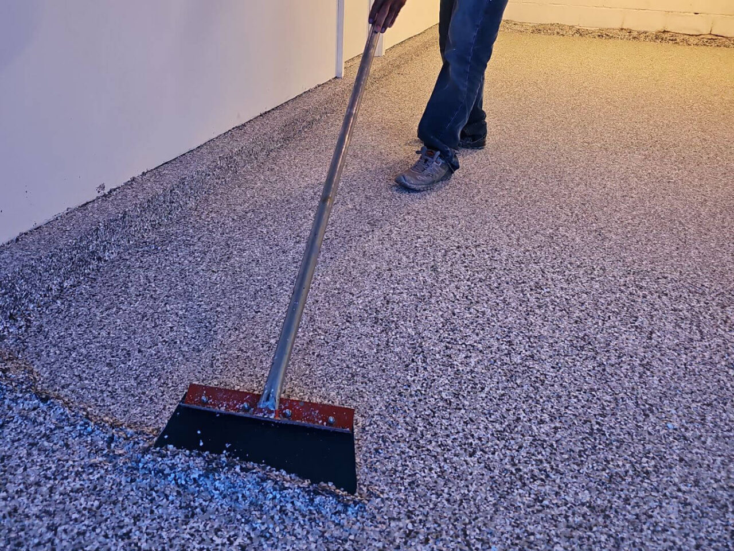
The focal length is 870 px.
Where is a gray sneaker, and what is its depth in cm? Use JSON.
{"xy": [425, 171], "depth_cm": 352.7}
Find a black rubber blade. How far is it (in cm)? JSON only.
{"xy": [267, 439], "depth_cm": 210.9}
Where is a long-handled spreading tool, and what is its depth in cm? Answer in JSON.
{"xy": [266, 412], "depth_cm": 214.2}
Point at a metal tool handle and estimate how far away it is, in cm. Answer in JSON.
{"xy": [316, 236], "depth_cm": 238.1}
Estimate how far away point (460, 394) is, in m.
2.349
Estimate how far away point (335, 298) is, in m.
2.708
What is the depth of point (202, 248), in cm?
293.2
